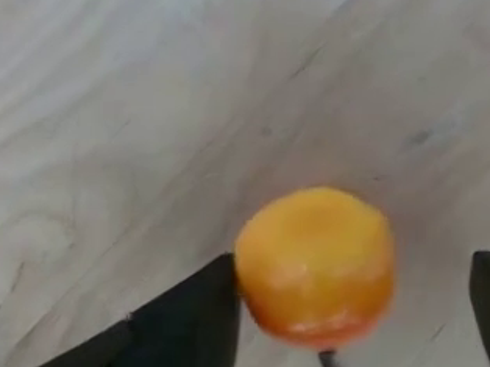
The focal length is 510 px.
**Question:** Does the small round orange fruit have a width larger than 2 cm?
1) Yes
2) No
**Answer:** 1) Yes

